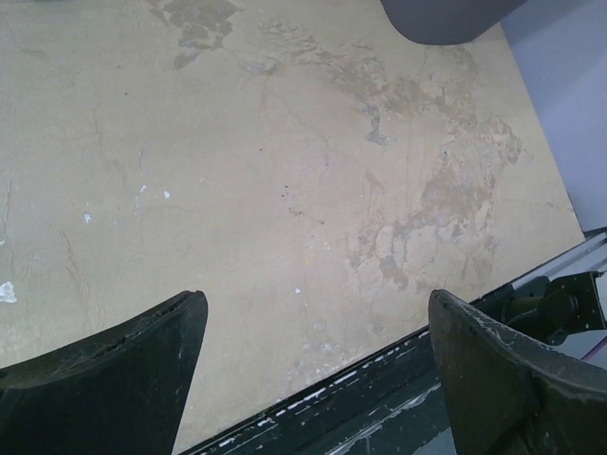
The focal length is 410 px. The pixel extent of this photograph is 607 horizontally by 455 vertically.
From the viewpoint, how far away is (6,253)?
0.354 meters

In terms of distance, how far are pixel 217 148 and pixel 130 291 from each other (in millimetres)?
168

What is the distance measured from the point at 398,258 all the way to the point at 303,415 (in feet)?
0.700

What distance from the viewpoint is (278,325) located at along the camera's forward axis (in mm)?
426

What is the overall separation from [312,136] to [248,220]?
0.134 metres

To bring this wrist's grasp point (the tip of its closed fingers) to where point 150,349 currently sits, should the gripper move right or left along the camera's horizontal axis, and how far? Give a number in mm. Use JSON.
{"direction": "left", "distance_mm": 43}

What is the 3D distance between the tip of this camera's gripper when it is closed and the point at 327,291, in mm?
310

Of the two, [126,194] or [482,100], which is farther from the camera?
[482,100]

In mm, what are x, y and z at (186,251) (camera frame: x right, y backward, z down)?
(-113, -408, 24)

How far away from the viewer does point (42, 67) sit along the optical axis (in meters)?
0.396

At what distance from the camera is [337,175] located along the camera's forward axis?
0.493 metres

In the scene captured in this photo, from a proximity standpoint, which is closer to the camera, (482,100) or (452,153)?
(452,153)

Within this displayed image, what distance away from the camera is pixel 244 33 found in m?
0.487

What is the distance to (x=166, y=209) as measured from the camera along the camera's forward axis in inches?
16.11

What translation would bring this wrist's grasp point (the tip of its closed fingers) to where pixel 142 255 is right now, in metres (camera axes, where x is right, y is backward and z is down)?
(-0.154, -0.244, 0.001)

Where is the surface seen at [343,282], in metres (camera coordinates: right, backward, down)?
(0.047, -0.464, 0.062)

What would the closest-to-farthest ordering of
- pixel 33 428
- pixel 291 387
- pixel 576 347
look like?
pixel 33 428
pixel 291 387
pixel 576 347

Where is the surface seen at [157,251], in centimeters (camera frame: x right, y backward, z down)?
(-13.7, -39.8, 2.3)

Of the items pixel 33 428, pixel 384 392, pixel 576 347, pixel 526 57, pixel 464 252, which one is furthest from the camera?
pixel 526 57

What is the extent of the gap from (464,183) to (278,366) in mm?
363

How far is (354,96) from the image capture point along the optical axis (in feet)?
1.737

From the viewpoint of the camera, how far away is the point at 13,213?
0.362m

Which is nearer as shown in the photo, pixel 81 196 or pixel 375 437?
pixel 81 196

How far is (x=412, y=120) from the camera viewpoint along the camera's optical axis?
22.05 inches

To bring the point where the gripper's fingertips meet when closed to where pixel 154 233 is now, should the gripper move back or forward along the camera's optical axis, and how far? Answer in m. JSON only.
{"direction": "forward", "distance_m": 0.252}

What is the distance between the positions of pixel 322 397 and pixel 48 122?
37.2cm

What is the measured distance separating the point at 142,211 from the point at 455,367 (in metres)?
0.353
